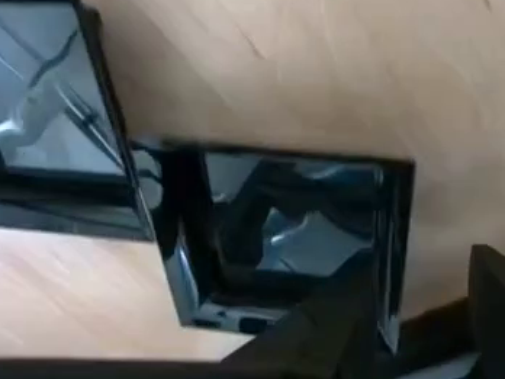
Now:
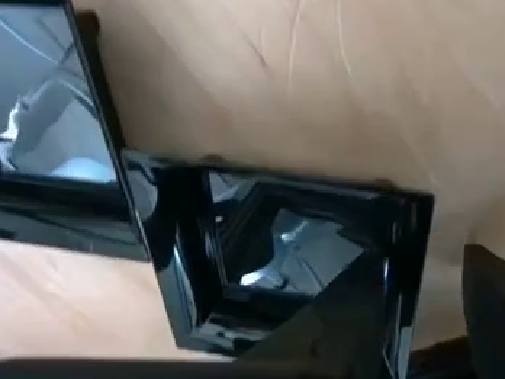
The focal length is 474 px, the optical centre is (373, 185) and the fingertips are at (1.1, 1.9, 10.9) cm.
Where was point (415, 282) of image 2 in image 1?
[402, 253]
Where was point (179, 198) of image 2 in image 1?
[181, 181]
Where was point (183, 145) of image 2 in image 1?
[185, 130]
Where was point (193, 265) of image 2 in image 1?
[194, 246]
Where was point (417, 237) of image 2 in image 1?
[400, 206]
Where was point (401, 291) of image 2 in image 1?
[390, 258]
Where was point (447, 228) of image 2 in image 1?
[429, 195]
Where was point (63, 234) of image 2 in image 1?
[67, 223]
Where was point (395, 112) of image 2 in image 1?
[378, 92]
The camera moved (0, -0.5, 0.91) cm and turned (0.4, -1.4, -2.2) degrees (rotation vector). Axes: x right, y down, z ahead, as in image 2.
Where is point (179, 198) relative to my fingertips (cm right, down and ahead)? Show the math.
Match in image 1: (181, 181)
Lens distortion: small
Corrected for the turn = (181, 181) rotated by (-0.4, 1.4, 2.2) degrees = (195, 177)
Parallax in y = 177 - 198 = -21 px
Pixels from centre = 177 - 185 = -8 px
Depth = (focal length * move down - pixels from centre * move ahead) / parallax = (474 * (-0.5) - (-8) * 0.91) / (-21) = (-237 - (-7.28)) / (-21) = -229.72 / (-21) = 10.9 cm
Right of the camera = (x - centre x) * depth / focal length = (179 - 373) * 10.9 / 474 = -4.5 cm
Down from the camera = (y - centre y) * depth / focal length = (198 - 185) * 10.9 / 474 = 0.3 cm
From the fingertips = (right, down, depth) - fingertips = (-4.5, 0.3, 10.9) - (1.1, 1.9, 10.9) = (-5.6, -1.6, 0.0) cm
Is that point where the fingertips would close? no
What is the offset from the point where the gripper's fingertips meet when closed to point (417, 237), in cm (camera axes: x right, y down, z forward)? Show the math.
Match in image 1: (400, 206)
Lens distortion: small
Corrected for the turn = (400, 206) rotated by (-0.4, 1.4, 2.2) degrees = (411, 211)
Parallax in y = 211 - 237 = -26 px
Pixels from centre = 211 - 185 = 26 px
Depth = (focal length * move down - pixels from centre * move ahead) / parallax = (474 * (-0.5) - 26 * 0.91) / (-26) = (-237 - 23.66) / (-26) = -260.66 / (-26) = 10.0 cm
Right of the camera = (x - centre x) * depth / focal length = (417 - 373) * 10.0 / 474 = 0.9 cm
Down from the camera = (y - centre y) * depth / focal length = (237 - 185) * 10.0 / 474 = 1.1 cm
From the fingertips = (right, down, depth) - fingertips = (0.9, 1.1, 10.0) - (1.1, 1.9, 10.9) = (-0.2, -0.8, -0.9) cm
Is that point where the fingertips would close? maybe
